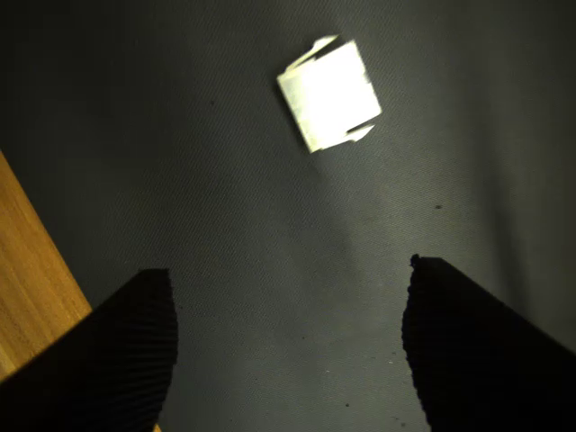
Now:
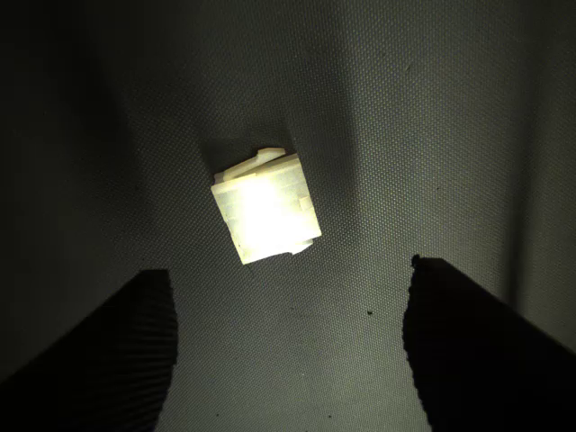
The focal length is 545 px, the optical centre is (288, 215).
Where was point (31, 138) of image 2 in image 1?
[92, 101]
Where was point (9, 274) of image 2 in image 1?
[89, 225]
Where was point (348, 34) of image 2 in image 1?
out of view
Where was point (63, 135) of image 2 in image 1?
[115, 95]
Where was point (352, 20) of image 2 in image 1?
out of view
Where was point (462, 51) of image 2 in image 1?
out of view
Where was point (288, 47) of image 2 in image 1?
out of view
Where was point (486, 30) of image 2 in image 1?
out of view
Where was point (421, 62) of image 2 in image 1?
out of view
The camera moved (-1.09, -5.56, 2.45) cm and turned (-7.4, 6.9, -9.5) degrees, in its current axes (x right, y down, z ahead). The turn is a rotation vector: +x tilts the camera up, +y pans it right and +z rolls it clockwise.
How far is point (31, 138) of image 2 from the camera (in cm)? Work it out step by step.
In image 1: (92, 101)
Lens distortion: small
Corrected for the turn = (92, 101) rotated by (7.4, -6.9, 9.5) degrees = (34, -23)
Shift in y = -23 - 138 = -161 px
Pixels from centre = -23 - 215 = -238 px
Depth = (focal length × move down - pixels from centre × move ahead) / shift = (545 × (-5.56) - (-238) × 2.45) / (-161) = (-3030.2 - (-583.1)) / (-161) = -2447.1 / (-161) = 15.2 cm
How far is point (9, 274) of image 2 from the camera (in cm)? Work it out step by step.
In image 1: (89, 225)
Lens distortion: small
Corrected for the turn = (89, 225) rotated by (7.4, -6.9, 9.5) degrees = (16, 112)
Shift in y = 112 - 274 = -162 px
Pixels from centre = 112 - 215 = -103 px
Depth = (focal length × move down - pixels from centre × move ahead) / shift = (545 × (-5.56) - (-103) × 2.45) / (-162) = (-3030.2 - (-252.35)) / (-162) = -2777.85 / (-162) = 17.1 cm
